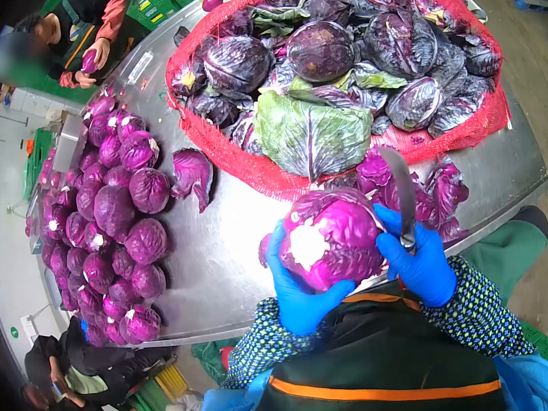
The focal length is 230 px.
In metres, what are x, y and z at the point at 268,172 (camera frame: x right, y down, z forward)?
(-0.010, -0.063, 0.435)

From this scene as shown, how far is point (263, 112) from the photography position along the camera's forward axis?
0.366 metres

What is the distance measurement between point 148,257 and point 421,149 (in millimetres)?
656

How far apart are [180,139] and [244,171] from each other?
0.930 ft

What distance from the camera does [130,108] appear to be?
0.700 metres

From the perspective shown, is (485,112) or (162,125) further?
(162,125)

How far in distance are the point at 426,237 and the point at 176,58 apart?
512mm

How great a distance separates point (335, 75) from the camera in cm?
33.3

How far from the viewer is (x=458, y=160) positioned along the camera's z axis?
38.8cm

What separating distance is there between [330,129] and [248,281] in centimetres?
37.9

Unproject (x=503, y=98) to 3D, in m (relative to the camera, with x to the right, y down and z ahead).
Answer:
(0.523, -0.257, 0.288)

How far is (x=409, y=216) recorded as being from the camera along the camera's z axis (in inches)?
7.17

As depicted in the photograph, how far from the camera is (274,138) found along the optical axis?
0.374 meters

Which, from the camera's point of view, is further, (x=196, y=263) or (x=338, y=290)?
(x=196, y=263)

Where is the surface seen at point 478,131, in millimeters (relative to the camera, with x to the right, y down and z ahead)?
(361, -137, 278)

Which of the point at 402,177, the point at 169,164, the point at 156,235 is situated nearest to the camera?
the point at 402,177

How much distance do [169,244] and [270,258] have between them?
462 millimetres

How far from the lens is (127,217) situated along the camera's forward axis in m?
0.482

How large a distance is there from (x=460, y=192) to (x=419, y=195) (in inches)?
4.05

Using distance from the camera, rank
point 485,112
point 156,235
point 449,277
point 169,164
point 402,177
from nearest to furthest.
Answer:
1. point 402,177
2. point 449,277
3. point 485,112
4. point 156,235
5. point 169,164

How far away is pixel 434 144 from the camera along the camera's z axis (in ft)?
1.053

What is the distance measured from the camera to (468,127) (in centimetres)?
27.7

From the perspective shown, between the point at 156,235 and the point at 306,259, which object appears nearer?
the point at 306,259
